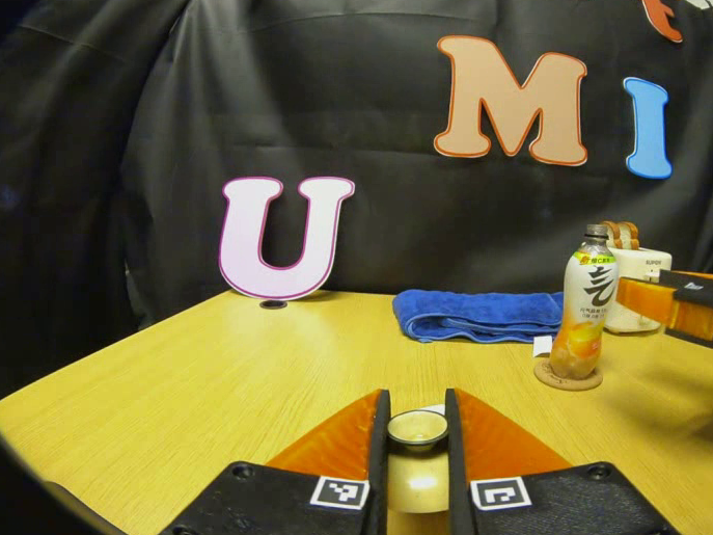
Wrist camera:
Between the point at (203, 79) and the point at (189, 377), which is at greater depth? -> Probably the point at (203, 79).
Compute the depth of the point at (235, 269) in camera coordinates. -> Close to 72.0 centimeters.
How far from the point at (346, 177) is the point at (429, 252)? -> Roughly 26.7 centimeters.
